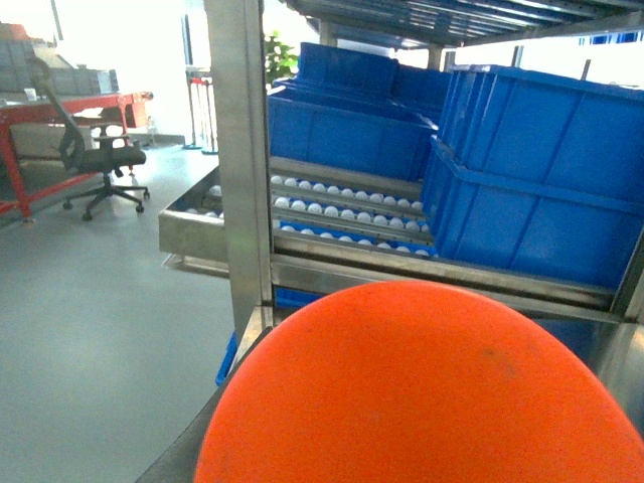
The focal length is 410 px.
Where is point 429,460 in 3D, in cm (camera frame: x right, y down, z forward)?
(1.5, 3.2, 6.0)

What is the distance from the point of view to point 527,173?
2.128 feet

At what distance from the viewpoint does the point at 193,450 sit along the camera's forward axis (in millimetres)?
73

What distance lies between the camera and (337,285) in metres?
0.644

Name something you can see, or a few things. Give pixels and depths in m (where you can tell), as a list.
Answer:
- office chair [96,161]
- smooth orange dome [414,392]: 0.067 m

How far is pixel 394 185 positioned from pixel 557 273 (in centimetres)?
49.0

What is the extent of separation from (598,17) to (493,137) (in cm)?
27.9

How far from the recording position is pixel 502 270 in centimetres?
67.8

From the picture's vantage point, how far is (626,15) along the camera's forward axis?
594mm

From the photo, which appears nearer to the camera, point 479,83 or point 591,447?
point 591,447

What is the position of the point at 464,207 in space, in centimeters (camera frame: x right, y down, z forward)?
(22.8, -7.0, 68.1)

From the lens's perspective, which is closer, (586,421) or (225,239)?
(586,421)

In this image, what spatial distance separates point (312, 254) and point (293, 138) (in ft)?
1.749

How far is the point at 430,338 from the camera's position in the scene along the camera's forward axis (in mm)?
74

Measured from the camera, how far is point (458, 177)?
0.653 meters

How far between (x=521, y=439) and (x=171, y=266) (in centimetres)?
70.7

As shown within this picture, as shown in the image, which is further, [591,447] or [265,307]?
[265,307]

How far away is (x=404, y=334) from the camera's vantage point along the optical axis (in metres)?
0.074
